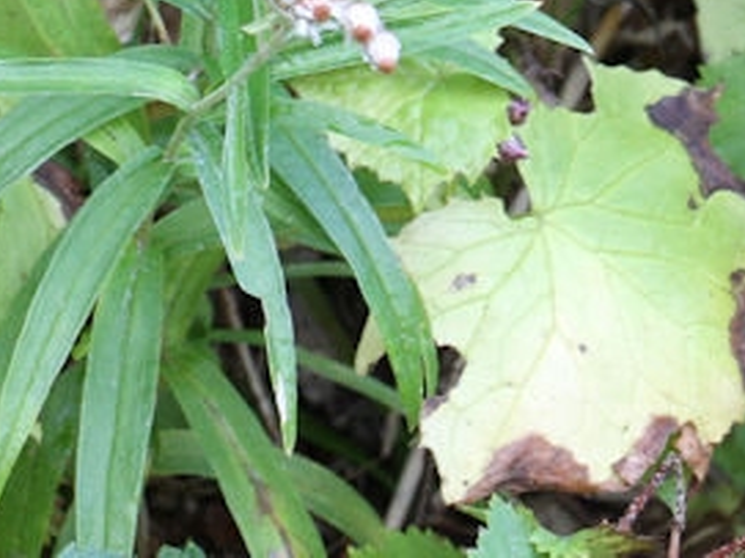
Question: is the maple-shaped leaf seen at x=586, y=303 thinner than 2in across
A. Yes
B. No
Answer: B. No

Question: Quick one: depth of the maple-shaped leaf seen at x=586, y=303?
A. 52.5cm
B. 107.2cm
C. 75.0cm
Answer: A. 52.5cm

